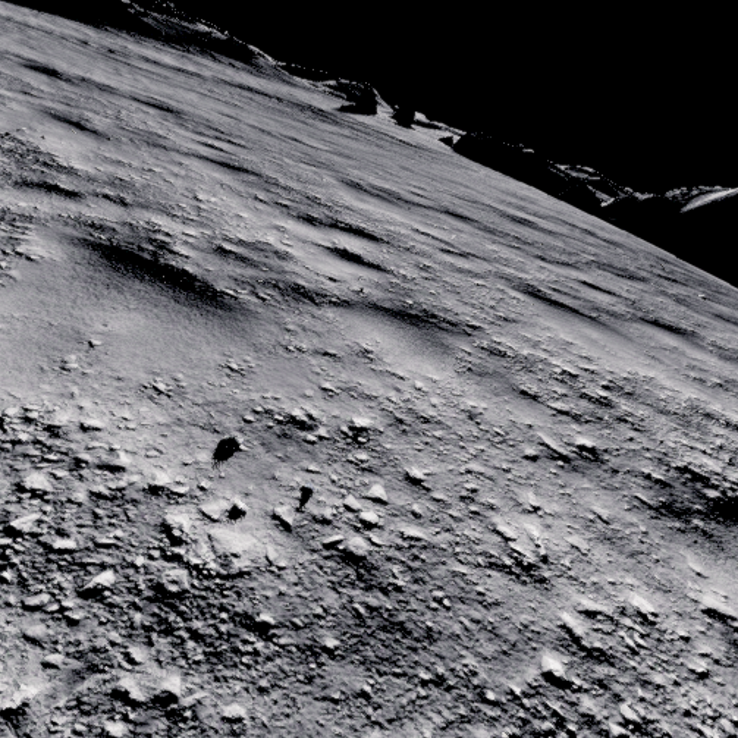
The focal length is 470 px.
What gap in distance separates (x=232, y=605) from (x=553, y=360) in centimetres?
306

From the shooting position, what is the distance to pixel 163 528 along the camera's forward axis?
1.30 m

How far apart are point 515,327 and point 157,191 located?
3323mm

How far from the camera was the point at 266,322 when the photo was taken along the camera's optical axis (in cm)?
263

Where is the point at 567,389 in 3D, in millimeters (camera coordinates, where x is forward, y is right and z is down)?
(3170, 1317, 144)

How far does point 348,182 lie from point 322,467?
7.31 metres

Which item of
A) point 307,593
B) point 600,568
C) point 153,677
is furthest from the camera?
point 600,568

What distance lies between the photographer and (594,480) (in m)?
2.27

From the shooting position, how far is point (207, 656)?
3.42 feet

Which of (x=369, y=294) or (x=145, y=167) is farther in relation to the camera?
(x=145, y=167)

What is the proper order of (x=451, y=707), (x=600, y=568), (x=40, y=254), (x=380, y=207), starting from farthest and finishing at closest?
(x=380, y=207), (x=40, y=254), (x=600, y=568), (x=451, y=707)

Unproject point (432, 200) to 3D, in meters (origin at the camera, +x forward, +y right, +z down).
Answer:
(9.41, 1.22, -3.27)

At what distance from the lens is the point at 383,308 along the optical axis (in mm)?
3401

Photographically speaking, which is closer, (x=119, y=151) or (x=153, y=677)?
(x=153, y=677)

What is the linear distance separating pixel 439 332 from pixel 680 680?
2.32 m

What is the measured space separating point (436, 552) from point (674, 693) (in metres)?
0.78

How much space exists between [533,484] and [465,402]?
0.61 m

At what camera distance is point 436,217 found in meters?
7.79

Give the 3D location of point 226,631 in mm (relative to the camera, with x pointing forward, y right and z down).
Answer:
(1106, -349, 644)

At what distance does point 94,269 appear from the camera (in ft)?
8.30

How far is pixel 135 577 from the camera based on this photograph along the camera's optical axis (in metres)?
1.15

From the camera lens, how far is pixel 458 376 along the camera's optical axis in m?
2.81

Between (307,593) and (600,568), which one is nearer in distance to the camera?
(307,593)
